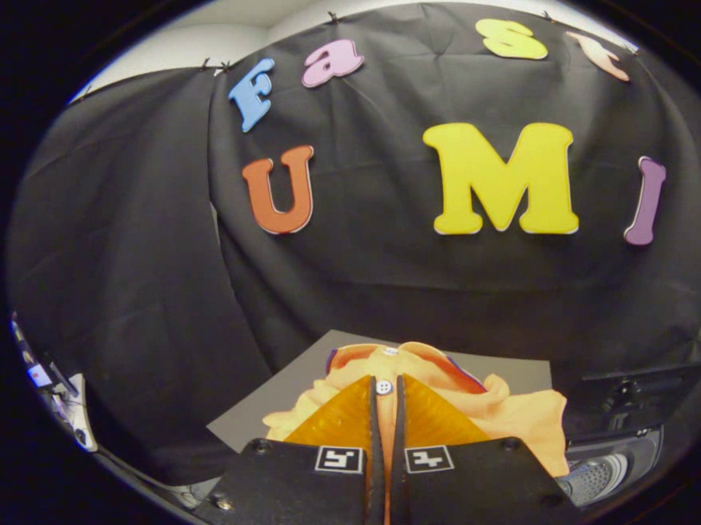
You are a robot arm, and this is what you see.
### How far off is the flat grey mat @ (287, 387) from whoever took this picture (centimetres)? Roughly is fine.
35 cm

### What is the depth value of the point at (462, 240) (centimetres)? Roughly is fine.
65 cm

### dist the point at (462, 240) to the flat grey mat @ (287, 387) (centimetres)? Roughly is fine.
57 cm

